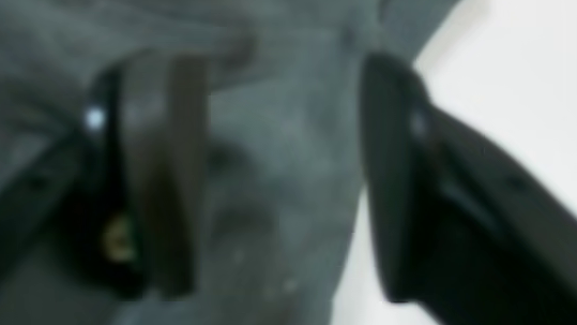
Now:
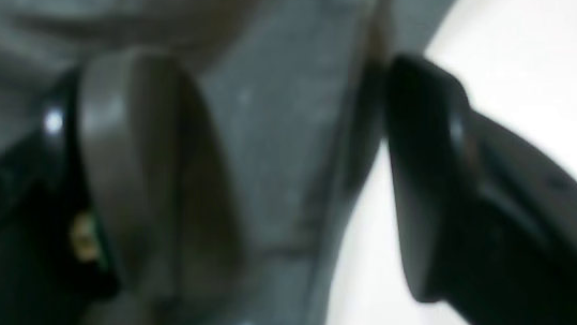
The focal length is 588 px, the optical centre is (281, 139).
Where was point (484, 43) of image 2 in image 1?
[442, 79]
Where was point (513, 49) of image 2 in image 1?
[462, 84]
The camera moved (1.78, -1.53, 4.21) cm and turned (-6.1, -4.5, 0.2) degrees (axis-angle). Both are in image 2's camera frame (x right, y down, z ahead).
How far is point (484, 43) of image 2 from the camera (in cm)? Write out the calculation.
In image 1: (442, 79)
Lens distortion: small
With the camera's turn undone = (442, 79) rotated by (6.1, 4.5, -0.2) degrees = (496, 12)
Shift in y = 12 - 43 = -31 px
Pixels from centre = 12 - 139 = -127 px
Depth = (focal length · move down - pixels from centre · move ahead) / shift = (588 · (-1.53) - (-127) · 4.21) / (-31) = (-899.64 - (-534.67)) / (-31) = -364.97 / (-31) = 11.8 cm
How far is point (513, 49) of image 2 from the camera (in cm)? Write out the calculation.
In image 1: (462, 84)
Lens distortion: small
With the camera's turn undone = (462, 84) rotated by (6.1, 4.5, -0.2) degrees = (517, 17)
Shift in y = 17 - 49 = -32 px
Pixels from centre = 17 - 139 = -122 px
Depth = (focal length · move down - pixels from centre · move ahead) / shift = (588 · (-1.53) - (-122) · 4.21) / (-32) = (-899.64 - (-513.62)) / (-32) = -386.02 / (-32) = 12.1 cm
